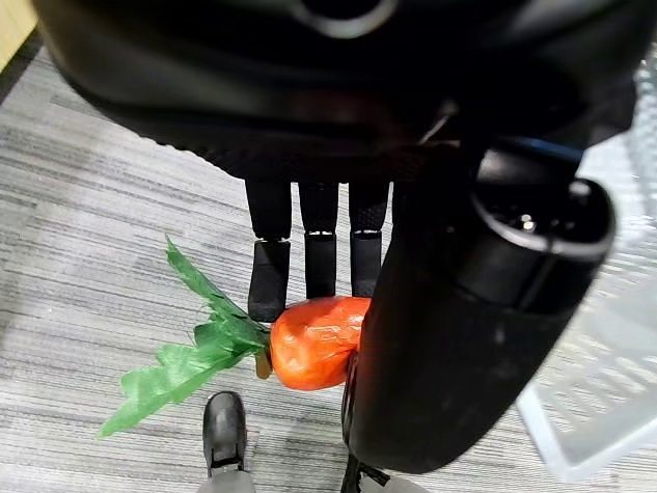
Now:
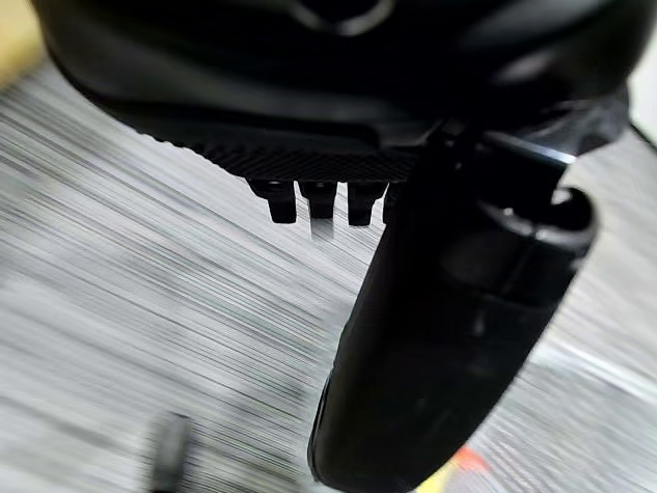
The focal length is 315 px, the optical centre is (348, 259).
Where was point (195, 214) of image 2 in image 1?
[188, 205]
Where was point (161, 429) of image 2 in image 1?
[213, 407]
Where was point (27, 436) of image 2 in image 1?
[94, 440]
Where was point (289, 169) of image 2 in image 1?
on the gripper
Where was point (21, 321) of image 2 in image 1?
[56, 341]
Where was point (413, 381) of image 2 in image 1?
on the gripper
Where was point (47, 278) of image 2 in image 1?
[67, 297]
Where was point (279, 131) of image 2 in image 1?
on the gripper
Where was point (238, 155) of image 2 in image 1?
on the gripper
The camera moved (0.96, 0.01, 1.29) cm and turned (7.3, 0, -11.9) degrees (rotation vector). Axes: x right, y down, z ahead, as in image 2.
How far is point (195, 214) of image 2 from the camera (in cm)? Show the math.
In image 1: (188, 205)
Lens distortion: small
Without the rotation = (188, 205) rotated by (-7.3, 0, 11.9) degrees = (201, 214)
Shift in x = 201 - 195 = 6 px, too small to triangulate
Estimated depth ≈ 69.4 cm
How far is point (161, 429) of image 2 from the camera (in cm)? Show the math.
In image 1: (213, 407)
Lens distortion: small
Without the rotation = (213, 407) rotated by (-7.3, 0, 11.9) degrees = (170, 425)
Shift in x = 170 - 161 = 9 px, too small to triangulate
Estimated depth ≈ 54.6 cm
